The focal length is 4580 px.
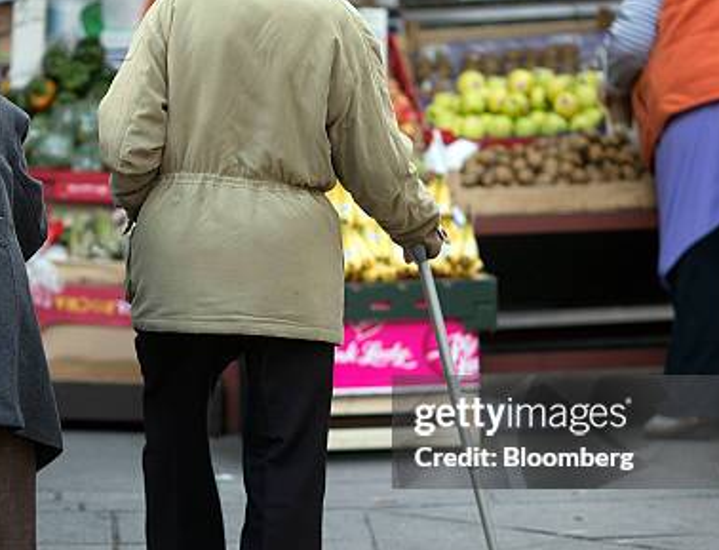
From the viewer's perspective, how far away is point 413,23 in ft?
62.9

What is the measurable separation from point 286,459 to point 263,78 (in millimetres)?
928

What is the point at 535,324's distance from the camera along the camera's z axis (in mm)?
18060

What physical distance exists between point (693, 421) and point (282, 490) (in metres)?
5.27

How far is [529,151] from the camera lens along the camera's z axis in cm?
1797

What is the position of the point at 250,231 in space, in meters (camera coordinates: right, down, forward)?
(-0.26, -0.11, 11.01)

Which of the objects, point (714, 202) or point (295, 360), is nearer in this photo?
point (295, 360)

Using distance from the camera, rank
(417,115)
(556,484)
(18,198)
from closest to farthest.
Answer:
1. (18,198)
2. (556,484)
3. (417,115)

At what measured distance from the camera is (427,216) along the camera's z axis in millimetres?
11512

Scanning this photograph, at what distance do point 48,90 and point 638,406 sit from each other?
2626mm

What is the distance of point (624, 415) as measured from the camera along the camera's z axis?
1601 centimetres

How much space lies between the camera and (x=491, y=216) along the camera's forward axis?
690 inches

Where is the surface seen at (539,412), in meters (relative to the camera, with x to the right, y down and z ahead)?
(0.58, 0.44, 14.66)

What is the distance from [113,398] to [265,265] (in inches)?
226

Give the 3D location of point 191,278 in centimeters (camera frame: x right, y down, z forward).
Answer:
(-41, 1, 1104)

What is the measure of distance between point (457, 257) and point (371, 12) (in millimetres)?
1865

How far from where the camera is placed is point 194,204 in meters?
11.1

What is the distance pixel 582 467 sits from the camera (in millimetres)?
14832

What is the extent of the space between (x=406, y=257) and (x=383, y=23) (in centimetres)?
595

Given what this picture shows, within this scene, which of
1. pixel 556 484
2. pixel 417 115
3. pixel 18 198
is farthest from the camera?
pixel 417 115

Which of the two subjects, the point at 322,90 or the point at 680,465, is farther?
the point at 680,465

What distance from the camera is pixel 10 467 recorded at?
425 inches

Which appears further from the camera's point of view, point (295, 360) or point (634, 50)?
point (634, 50)
